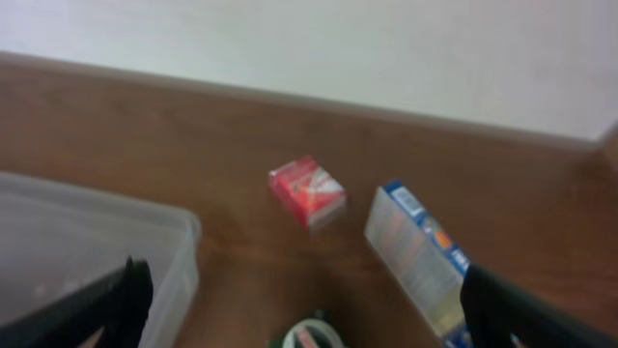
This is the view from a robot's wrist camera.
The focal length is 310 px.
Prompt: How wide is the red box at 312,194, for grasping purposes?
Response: 9.3 centimeters.

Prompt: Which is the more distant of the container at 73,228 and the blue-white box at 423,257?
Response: The container.

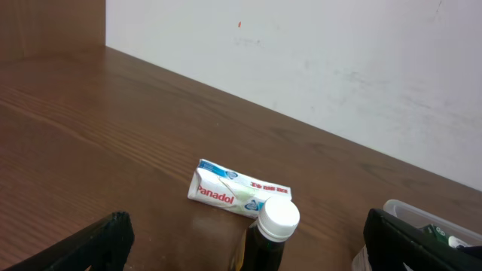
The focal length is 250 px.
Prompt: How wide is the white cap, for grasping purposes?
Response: 2.8 centimeters.

